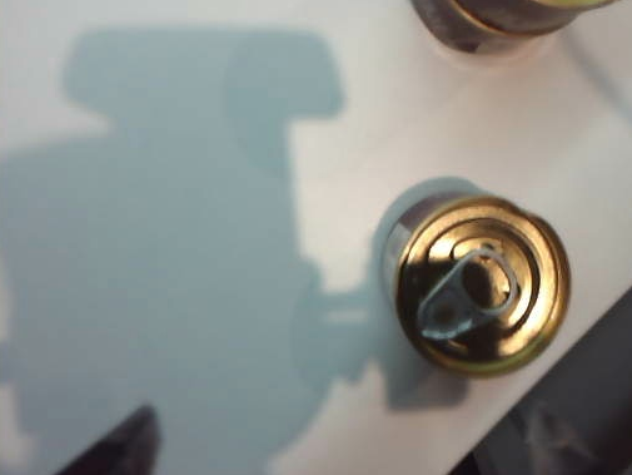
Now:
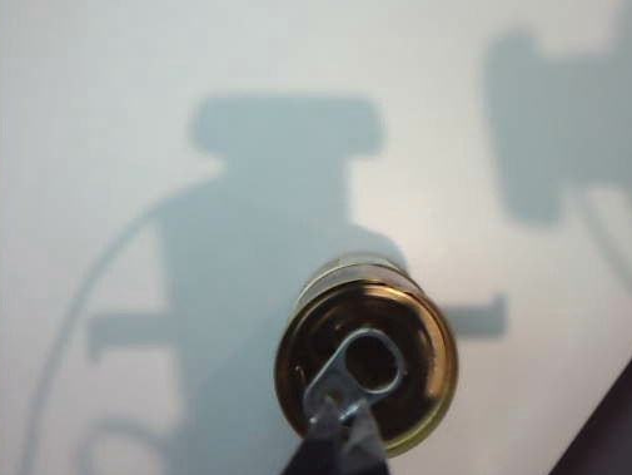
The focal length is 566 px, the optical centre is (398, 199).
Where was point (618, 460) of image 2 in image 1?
[612, 338]
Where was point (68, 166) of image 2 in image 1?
out of view
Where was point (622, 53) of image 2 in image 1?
out of view
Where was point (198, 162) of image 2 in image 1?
out of view
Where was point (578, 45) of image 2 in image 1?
out of view
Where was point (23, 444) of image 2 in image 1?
out of view
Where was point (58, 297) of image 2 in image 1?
out of view
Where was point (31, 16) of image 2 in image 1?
out of view
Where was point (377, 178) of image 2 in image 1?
out of view
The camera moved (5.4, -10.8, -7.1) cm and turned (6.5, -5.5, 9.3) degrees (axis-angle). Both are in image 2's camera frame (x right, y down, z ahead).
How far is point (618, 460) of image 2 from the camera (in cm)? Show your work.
Same point in image 1: (612, 338)
Lens distortion: small
With the camera's turn undone = (612, 338) rotated by (-6.5, 5.5, -9.3) degrees = (712, 372)
Parallax in x = 712 - 618 = 94 px
Pixels from centre = 712 - 398 = 314 px
Depth = (focal length × move right - pixels from centre × move ahead) / parallax = (566 × 5.4 - 314 × (-7.1)) / 94 = (3056.4 - (-2229.4)) / 94 = 5285.8 / 94 = 56.2 cm
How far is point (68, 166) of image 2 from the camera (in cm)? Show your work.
Same point in image 1: out of view, so can't triangulate
Estimated depth ≈ 26.6 cm
